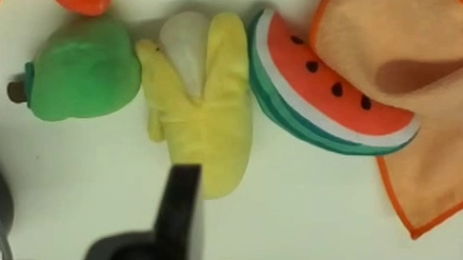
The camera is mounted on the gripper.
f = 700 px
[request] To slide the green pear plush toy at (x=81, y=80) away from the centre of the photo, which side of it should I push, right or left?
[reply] Right
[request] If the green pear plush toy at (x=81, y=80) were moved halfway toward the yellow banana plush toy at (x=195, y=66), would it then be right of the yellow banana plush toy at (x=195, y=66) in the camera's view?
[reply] No
